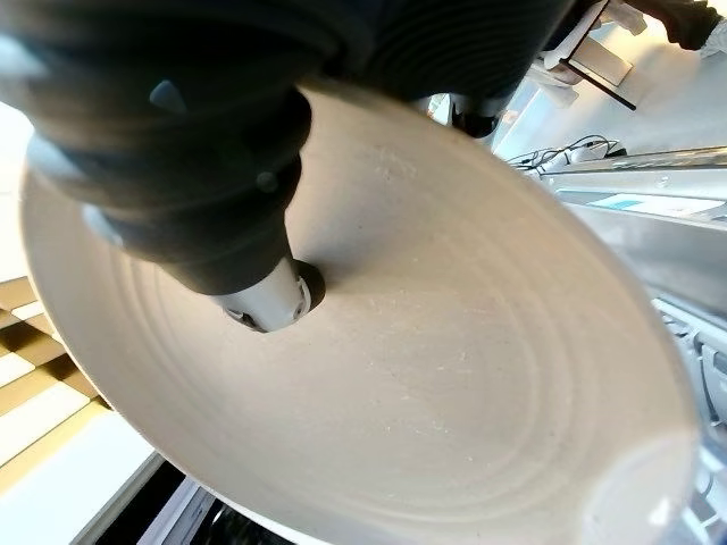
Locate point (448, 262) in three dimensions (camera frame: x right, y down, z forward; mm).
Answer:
(31, -8, 108)

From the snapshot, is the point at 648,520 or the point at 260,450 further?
the point at 260,450

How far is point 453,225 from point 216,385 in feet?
0.451

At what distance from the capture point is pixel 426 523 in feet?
0.530

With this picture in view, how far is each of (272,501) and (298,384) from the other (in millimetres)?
63

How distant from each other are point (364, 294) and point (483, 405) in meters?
0.063

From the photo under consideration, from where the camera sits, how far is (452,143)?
69mm

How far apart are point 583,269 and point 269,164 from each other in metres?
0.068

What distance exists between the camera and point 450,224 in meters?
0.094

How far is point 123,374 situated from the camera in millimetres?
159

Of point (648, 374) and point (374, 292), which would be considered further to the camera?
point (374, 292)

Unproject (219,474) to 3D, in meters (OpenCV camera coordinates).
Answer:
(-0.062, 0.090, 0.177)

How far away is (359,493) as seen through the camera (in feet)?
0.557

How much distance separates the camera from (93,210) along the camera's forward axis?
0.211 feet

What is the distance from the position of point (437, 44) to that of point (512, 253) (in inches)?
1.98

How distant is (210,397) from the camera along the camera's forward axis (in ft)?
0.579

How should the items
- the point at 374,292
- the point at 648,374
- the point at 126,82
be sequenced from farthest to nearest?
the point at 374,292 > the point at 648,374 > the point at 126,82

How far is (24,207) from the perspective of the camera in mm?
118

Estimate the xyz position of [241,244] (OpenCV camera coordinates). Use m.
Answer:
(-0.020, -0.009, 0.070)

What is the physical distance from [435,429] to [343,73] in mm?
139

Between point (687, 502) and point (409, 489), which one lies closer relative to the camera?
point (687, 502)

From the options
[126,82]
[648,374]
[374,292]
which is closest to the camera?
[126,82]

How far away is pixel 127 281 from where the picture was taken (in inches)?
5.76
